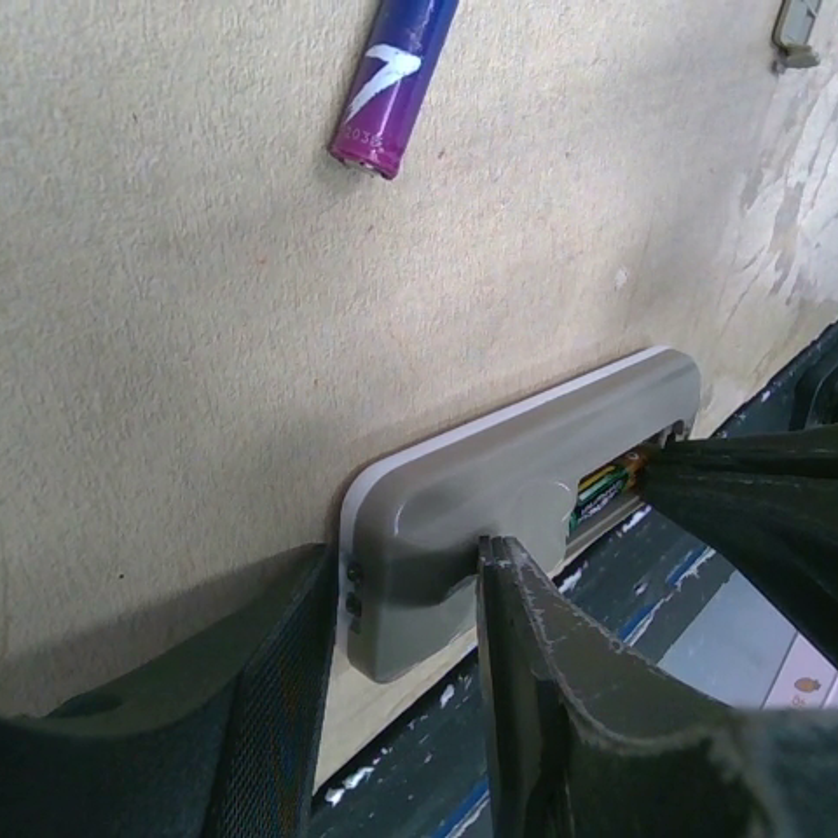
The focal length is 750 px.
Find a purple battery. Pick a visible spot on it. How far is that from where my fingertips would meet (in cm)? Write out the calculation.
Where the fingertips would meet: at (416, 549), depth ≈ 14.8 cm
Purple battery: at (376, 117), depth ≈ 10.7 cm
Forward = object depth − fingertip depth = 10.7 − 14.8 = -4.1 cm
Right of the fingertips ≈ -0.4 cm
Down from the fingertips ≈ -6.8 cm
Straight-line distance = √(forward² + right² + down²) = √((-4.1)² + (-0.4)² + (-6.8)²) = 8.0 cm
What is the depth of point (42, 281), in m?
0.09
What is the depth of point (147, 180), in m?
0.09
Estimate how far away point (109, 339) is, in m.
0.10
